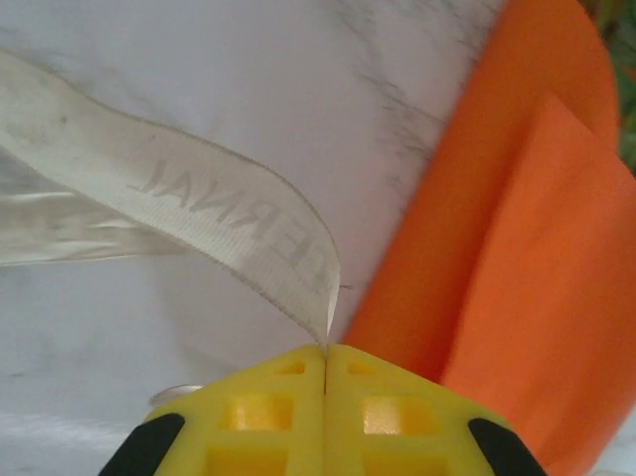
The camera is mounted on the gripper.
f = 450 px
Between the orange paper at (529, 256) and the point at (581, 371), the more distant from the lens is the point at (581, 371).
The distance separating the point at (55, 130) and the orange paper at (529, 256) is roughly 189 millimeters.
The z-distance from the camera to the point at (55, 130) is 140 millimeters.
